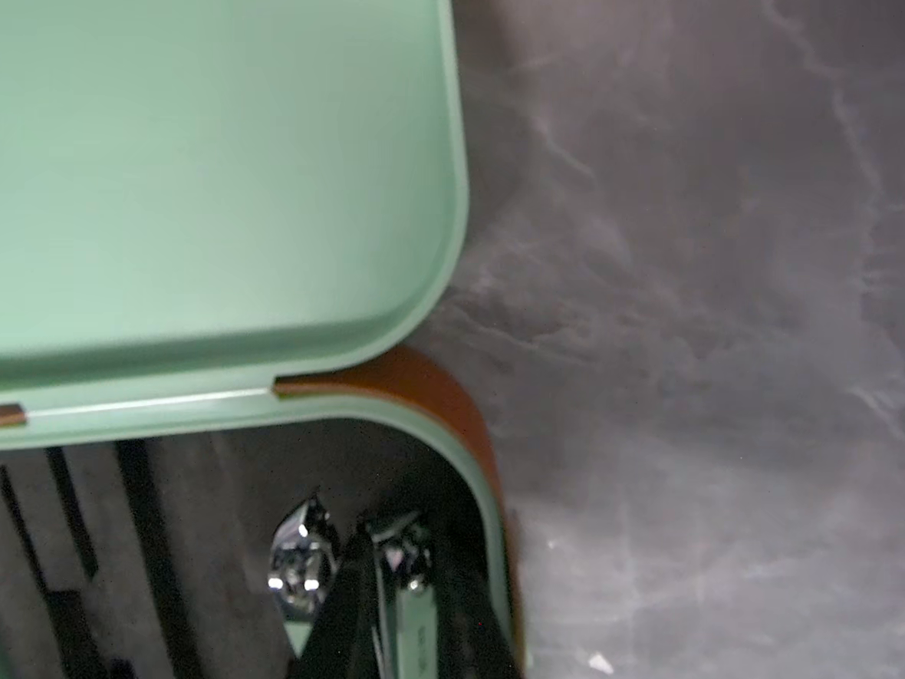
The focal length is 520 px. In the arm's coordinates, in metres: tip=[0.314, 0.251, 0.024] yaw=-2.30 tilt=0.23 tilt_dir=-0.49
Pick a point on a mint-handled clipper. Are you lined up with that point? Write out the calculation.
Mint-handled clipper: at (417, 642)
Spot straight below the gripper: (381, 569)
Offset right in the image: about 0.006 m
Offset up in the image: about -0.004 m
Image right, in the arm's axes = (cos(yaw), sin(yaw)) = (cos(-2.30), sin(-2.30)) = (-0.666, -0.746)
Image up, in the arm's axes = (-sin(yaw), cos(yaw)) = (0.746, -0.666)
Move = offset right * image right + offset up * image up = 0.006 * (-0.666, -0.746) + (-0.004) * (0.746, -0.666) = (-0.007, -0.002) m
New position = tip + move = (0.314, 0.251) + (-0.007, -0.002) = (0.307, 0.249) m
Distance to move = sqrt((-0.007)^2 + (-0.002)^2) = 0.007 m
Lined up (within 0.02 m)? 0.007 < 0.02, so yes
